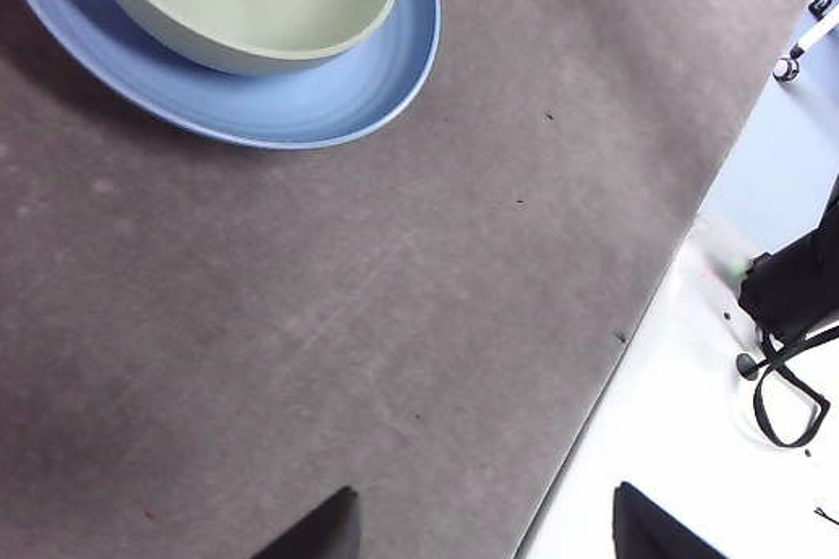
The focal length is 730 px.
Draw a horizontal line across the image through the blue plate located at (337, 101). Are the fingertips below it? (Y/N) Y
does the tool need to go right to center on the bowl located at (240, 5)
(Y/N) N
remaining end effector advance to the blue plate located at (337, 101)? 32.5 centimeters
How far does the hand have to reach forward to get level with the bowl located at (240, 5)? 33.5 centimeters
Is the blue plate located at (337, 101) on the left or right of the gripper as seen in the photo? left
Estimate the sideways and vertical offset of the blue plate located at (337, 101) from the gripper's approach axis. 8.5 centimeters left, 4.7 centimeters up
